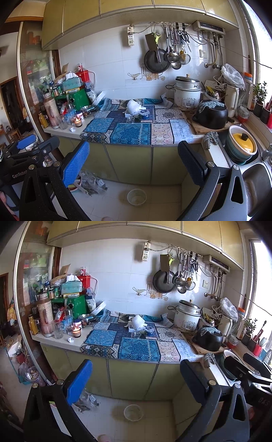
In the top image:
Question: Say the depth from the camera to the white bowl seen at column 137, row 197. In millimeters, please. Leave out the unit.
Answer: 759

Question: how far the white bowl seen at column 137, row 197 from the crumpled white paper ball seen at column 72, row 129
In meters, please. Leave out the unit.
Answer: 0.843

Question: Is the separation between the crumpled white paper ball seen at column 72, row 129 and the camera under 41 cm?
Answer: no

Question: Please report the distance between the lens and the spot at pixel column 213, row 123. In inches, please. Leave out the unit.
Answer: 19.4

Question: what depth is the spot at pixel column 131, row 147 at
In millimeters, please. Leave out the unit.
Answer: 632

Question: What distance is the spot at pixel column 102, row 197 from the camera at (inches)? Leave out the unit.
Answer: 31.5

